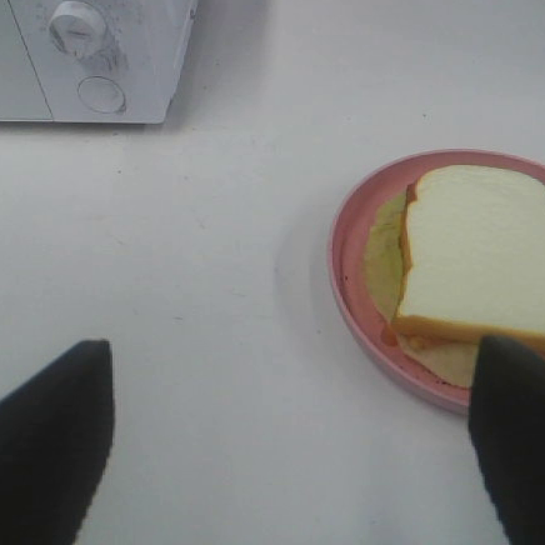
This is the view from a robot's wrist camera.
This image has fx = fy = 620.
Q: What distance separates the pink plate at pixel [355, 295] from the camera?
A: 40.8 centimeters
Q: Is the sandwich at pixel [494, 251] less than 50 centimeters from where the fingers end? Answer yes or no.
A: yes
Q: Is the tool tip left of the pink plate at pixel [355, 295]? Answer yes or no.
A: yes
